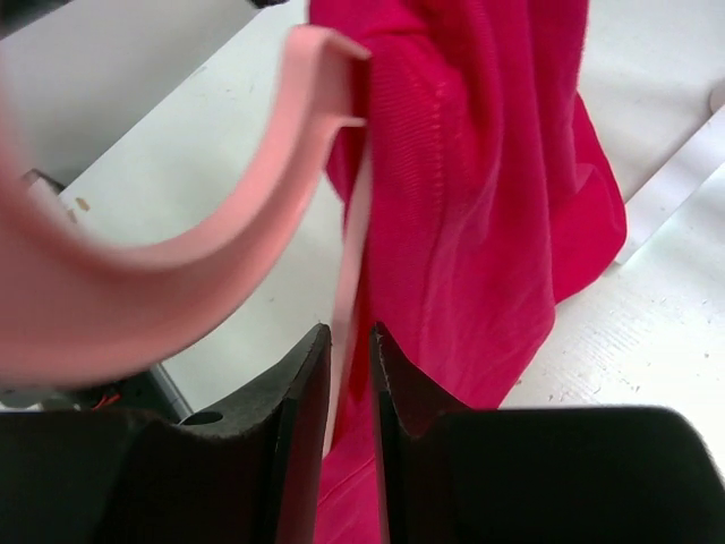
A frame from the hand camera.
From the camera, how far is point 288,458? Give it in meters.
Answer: Looks like 0.068 meters.
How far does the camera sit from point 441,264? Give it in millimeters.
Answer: I'd estimate 142 millimeters.
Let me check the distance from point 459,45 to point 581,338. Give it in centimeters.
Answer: 27.2 centimeters
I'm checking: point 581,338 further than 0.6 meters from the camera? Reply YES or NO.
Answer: NO.
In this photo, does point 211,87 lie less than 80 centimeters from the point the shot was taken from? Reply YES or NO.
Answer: YES.
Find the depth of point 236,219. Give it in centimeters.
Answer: 7.9 centimeters from the camera.
